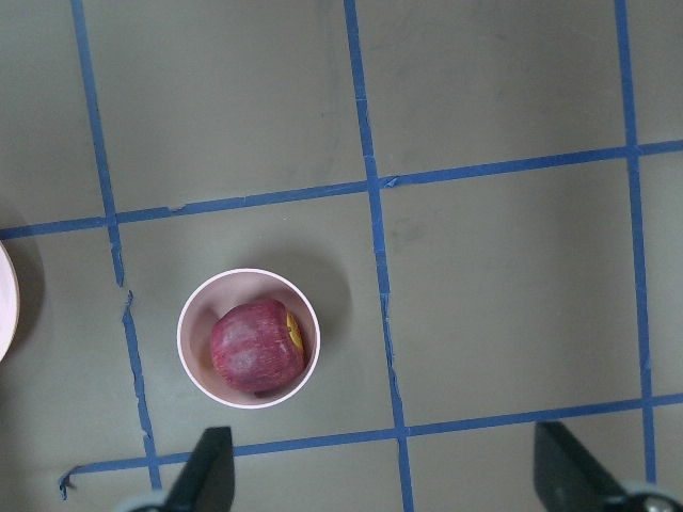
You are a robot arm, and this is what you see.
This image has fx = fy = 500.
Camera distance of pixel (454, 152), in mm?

447mm.

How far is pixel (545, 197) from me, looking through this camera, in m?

0.450m.

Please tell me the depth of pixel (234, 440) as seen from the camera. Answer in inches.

19.0in.

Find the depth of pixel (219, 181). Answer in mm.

454mm.

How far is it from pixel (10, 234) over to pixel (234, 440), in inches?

11.3in.

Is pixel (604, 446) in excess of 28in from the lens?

No.

